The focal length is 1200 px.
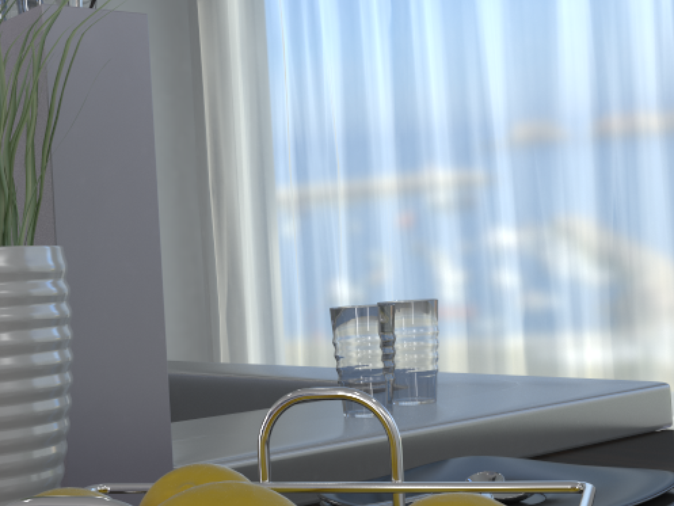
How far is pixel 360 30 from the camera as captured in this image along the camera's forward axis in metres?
5.10

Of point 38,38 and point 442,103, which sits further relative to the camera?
point 442,103

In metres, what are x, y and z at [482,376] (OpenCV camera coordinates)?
(0.20, 0.17, 1.68)

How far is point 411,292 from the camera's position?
4.87 meters

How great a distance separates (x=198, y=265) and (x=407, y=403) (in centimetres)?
484

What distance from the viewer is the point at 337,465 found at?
3.74ft

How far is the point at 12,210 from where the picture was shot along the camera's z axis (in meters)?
0.81

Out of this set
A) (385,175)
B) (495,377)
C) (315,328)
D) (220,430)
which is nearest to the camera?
(220,430)

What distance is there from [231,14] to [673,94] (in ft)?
8.40

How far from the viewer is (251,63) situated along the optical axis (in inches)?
221

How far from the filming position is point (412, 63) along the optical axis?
16.0ft

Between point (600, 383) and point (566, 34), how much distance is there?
2.96 m

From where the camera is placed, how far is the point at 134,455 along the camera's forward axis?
100cm

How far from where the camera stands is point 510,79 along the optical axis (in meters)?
4.41

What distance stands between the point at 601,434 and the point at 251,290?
14.5ft

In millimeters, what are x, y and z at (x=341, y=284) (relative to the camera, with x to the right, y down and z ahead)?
(16, 136, 5244)

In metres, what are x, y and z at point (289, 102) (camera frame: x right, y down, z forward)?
(-0.21, -0.68, 5.39)

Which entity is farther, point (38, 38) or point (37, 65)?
point (38, 38)

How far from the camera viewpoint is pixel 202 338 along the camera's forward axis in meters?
6.14

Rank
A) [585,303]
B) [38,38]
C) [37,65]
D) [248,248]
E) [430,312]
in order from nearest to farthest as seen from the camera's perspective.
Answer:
[37,65]
[38,38]
[430,312]
[585,303]
[248,248]

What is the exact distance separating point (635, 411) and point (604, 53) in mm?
2869

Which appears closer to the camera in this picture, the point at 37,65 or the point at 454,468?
the point at 37,65

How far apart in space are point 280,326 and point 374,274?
2.29ft
